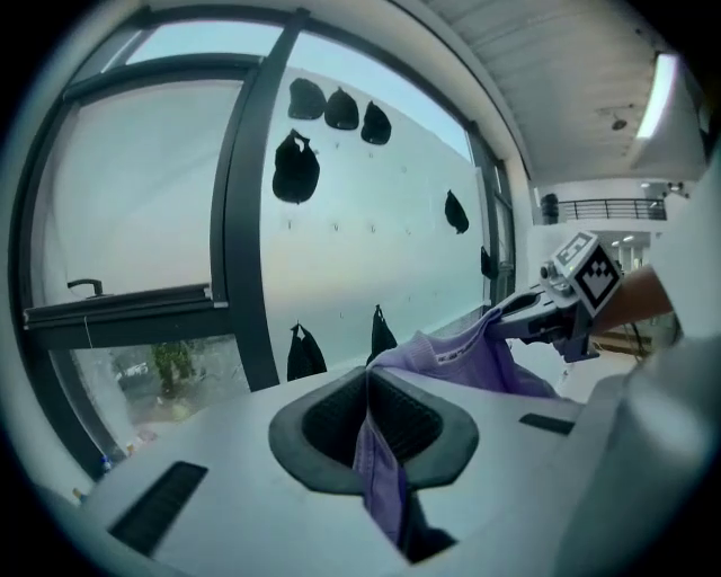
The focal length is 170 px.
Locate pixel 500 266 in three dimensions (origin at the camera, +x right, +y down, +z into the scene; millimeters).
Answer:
(1345, -206, 1409)

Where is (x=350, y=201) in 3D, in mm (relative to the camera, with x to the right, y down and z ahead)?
(-47, -303, 557)

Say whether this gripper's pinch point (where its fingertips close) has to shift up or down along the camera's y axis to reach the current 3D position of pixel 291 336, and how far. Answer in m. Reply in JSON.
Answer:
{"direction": "down", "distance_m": 0.096}

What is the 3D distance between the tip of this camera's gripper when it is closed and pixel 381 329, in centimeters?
54.7

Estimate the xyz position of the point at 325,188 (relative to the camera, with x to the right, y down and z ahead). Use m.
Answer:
(-0.129, -0.322, 0.501)

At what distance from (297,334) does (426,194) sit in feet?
2.827

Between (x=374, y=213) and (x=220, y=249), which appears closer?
(x=220, y=249)

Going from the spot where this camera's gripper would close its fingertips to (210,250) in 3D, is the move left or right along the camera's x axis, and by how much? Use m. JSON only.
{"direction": "left", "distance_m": 0.352}

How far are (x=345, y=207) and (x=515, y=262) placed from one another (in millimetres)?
2267

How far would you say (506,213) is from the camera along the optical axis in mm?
1623

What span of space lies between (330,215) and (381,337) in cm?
47.2

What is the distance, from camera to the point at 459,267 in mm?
1004

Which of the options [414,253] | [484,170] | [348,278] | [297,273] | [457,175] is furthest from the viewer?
[484,170]

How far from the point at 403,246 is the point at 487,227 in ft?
3.498

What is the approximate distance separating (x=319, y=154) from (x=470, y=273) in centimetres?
116.9

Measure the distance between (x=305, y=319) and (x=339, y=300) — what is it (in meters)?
0.129

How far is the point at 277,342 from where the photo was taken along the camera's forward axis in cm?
45.8

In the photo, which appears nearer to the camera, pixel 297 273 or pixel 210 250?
pixel 210 250

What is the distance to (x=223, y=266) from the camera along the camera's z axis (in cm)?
30.9

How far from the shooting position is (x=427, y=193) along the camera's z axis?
0.785 metres

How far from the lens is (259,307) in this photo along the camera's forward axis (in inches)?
13.47

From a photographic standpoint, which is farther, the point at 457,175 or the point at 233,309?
the point at 457,175

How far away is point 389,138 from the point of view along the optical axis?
0.589 meters

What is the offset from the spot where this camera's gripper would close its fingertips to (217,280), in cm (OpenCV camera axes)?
(-33.3, -6.9, 19.8)

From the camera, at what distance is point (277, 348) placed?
0.458 metres

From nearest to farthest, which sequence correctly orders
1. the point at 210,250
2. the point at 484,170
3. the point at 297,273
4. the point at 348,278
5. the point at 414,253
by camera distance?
the point at 210,250 < the point at 297,273 < the point at 348,278 < the point at 414,253 < the point at 484,170

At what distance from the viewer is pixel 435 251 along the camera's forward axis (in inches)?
33.28
